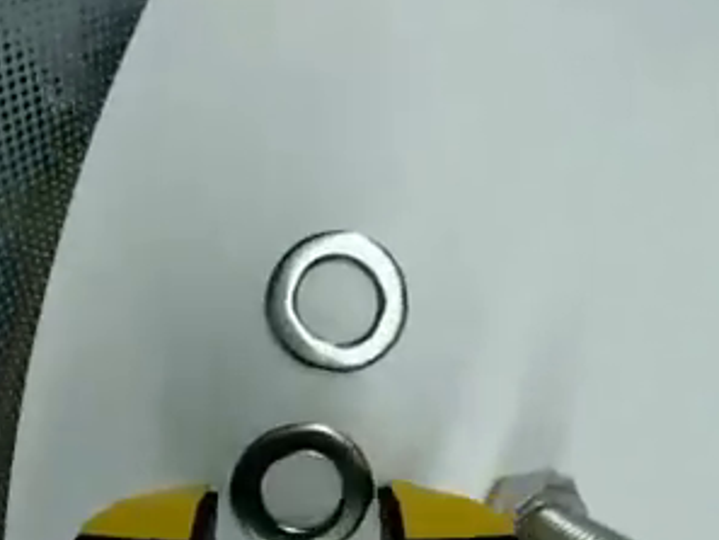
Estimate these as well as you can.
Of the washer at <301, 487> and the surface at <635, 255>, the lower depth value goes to the washer at <301, 487>.
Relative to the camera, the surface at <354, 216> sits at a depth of fourteen centimetres.
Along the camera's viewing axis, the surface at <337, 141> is fourteen centimetres out.
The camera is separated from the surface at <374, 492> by thirteen centimetres.
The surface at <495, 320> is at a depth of fourteen centimetres.
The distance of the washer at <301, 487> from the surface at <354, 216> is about eight centimetres.
